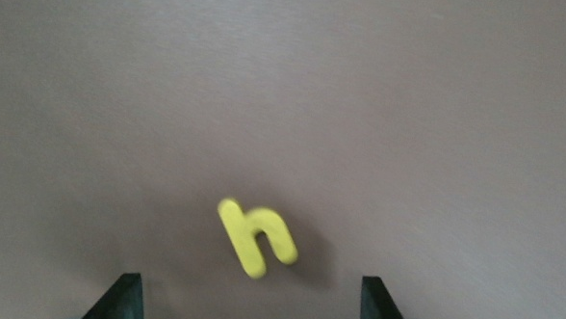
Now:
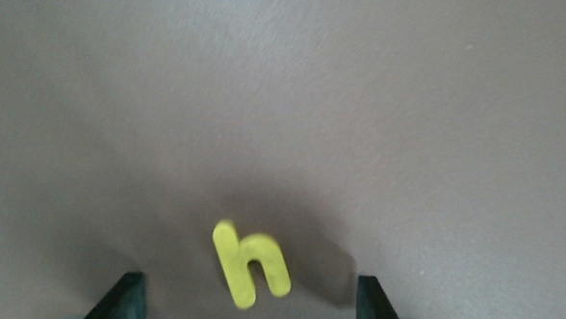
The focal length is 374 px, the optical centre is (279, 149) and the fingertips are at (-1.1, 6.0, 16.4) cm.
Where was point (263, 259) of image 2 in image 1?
[268, 230]
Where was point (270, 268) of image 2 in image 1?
[275, 237]
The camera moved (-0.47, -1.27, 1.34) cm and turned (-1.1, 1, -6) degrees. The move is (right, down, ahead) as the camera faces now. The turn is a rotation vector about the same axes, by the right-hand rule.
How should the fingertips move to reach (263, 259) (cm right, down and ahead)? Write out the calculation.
Same point in image 1: (268, 230)
Lens distortion: small
Corrected for the turn = (268, 230) rotated by (1.1, -1, 6) degrees = (254, 221)
Disparity in y = 221 - 259 = -38 px
Pixels from centre = 221 - 149 = 72 px
Depth = (focal length * move down - pixels from centre * move ahead) / disparity = (374 * (-1.27) - 72 * 1.34) / (-38) = (-474.98 - 96.48) / (-38) = -571.46 / (-38) = 15.0 cm
Right of the camera = (x - centre x) * depth / focal length = (263 - 279) * 15.0 / 374 = -0.6 cm
Down from the camera = (y - centre y) * depth / focal length = (259 - 149) * 15.0 / 374 = 4.4 cm
From the fingertips = (right, down, depth) - fingertips = (-0.6, 4.4, 15.0) - (-1.1, 6.0, 16.4) = (0.5, -1.6, -1.4) cm
If I closed now, would that point be between the fingertips? maybe
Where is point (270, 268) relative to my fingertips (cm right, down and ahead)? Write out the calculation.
Same point in image 1: (275, 237)
Lens distortion: small
Corrected for the turn = (275, 237) rotated by (1.1, -1, 6) degrees = (260, 228)
Disparity in y = 228 - 268 = -40 px
Pixels from centre = 228 - 149 = 79 px
Depth = (focal length * move down - pixels from centre * move ahead) / disparity = (374 * (-1.27) - 79 * 1.34) / (-40) = (-474.98 - 105.86) / (-40) = -580.84 / (-40) = 14.5 cm
Right of the camera = (x - centre x) * depth / focal length = (270 - 279) * 14.5 / 374 = -0.3 cm
Down from the camera = (y - centre y) * depth / focal length = (268 - 149) * 14.5 / 374 = 4.6 cm
From the fingertips = (right, down, depth) - fingertips = (-0.3, 4.6, 14.5) - (-1.1, 6.0, 16.4) = (0.8, -1.4, -1.9) cm
If I closed now, would that point be between the fingertips? maybe
